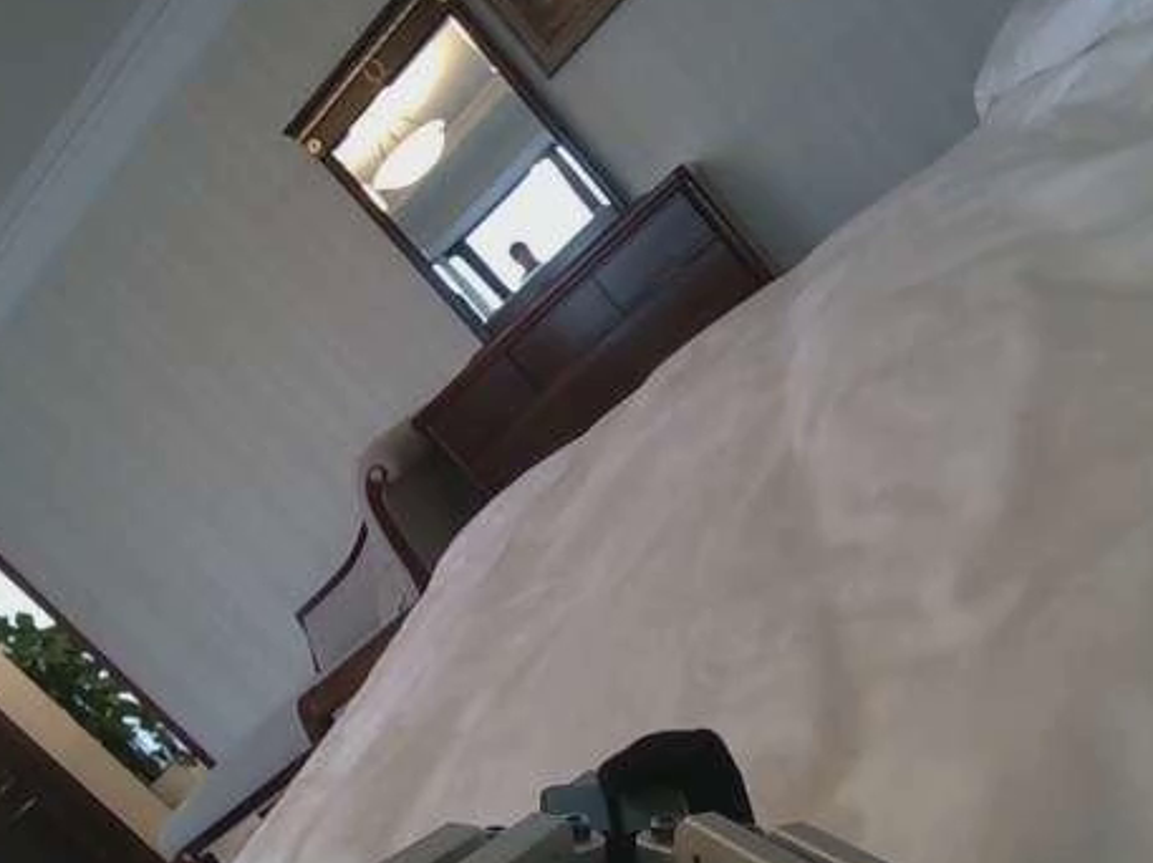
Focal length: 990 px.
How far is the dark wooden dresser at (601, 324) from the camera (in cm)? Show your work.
Actual size ≈ 112.9 cm
Opposite edges: (448, 453), (727, 220)
Apparent size = √((727 - 448)² + (453 - 220)²) = 363 px
Distance = focal length × actual size / apparent size = 990 × 112.9 / 363 = 307.9 cm
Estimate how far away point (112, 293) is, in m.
3.77
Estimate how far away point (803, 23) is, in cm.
300.4
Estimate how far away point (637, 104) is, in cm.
318.0
